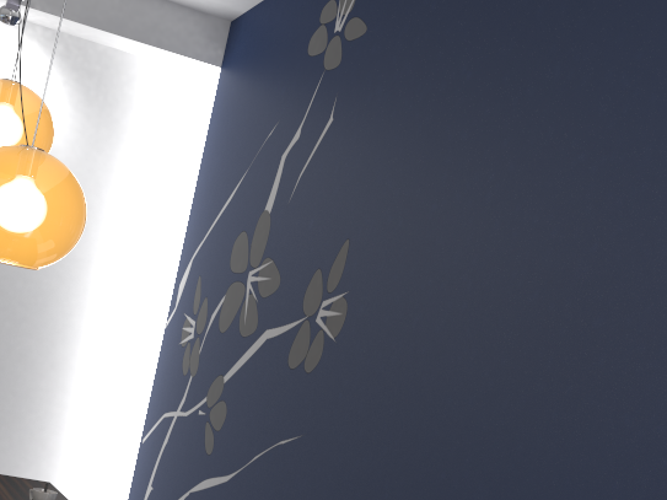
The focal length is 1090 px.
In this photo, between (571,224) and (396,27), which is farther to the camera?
(396,27)

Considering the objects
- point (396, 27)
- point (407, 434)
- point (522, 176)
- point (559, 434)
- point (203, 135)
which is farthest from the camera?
point (203, 135)

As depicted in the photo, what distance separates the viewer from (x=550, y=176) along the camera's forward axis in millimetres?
3393

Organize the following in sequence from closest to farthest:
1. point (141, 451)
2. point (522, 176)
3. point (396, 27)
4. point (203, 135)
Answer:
1. point (522, 176)
2. point (396, 27)
3. point (141, 451)
4. point (203, 135)

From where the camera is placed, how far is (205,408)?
5.65 metres

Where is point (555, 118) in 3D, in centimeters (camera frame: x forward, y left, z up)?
(345, -68, 40)

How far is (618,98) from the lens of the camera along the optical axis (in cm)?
320

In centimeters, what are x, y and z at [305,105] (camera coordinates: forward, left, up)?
(539, 14, 71)

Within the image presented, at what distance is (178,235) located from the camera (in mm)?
7010

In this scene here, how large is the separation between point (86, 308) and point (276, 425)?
94.0 inches

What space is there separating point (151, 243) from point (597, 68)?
13.5 ft

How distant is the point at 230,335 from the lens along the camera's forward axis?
5.57 metres

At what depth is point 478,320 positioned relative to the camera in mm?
3553

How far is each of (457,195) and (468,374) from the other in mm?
675

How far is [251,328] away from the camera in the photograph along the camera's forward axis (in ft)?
17.5

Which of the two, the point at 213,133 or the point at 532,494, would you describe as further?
the point at 213,133

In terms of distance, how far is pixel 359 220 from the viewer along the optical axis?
4.52 meters

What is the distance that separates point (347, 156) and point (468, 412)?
1.65 metres

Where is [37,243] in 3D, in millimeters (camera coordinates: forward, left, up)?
(2696, 745, 17)

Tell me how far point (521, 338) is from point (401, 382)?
2.27 ft

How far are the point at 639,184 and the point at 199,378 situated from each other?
10.9 feet

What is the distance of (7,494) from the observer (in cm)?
370

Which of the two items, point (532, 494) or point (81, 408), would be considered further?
point (81, 408)
